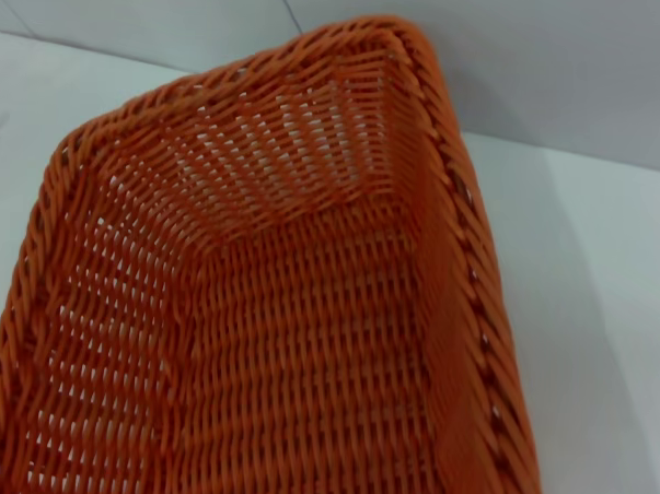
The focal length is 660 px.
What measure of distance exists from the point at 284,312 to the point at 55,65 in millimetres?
402

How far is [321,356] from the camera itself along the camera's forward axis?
13.59 inches

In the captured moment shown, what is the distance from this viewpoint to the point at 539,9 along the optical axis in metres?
0.28

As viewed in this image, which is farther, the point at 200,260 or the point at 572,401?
the point at 200,260

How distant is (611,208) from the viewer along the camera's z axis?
0.33m

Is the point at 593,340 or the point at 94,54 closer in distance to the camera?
the point at 593,340

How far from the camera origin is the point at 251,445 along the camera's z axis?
0.33 m

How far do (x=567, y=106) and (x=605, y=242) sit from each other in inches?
2.67

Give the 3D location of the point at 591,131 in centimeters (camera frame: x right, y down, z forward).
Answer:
(12.7, -5.6, 32.3)

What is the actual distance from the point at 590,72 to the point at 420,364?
15.3cm

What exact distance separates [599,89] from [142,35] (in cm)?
35.7

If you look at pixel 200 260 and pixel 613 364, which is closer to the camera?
pixel 613 364

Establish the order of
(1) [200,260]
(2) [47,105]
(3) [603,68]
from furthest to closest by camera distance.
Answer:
(2) [47,105] > (1) [200,260] > (3) [603,68]

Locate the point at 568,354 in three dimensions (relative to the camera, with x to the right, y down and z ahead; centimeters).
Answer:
(10.8, 4.9, 30.1)

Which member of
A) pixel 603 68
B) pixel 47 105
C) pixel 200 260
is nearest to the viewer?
pixel 603 68

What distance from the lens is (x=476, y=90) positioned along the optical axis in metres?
0.34

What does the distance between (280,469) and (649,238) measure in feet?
0.68

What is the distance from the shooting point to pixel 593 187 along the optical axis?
0.34 metres

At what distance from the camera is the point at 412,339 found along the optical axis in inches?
13.05

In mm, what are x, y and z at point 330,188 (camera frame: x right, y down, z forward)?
(0, -34, 384)

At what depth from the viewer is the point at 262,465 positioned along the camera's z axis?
1.067 feet

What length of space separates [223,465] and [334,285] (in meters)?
0.11

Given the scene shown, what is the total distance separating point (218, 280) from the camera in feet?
1.31
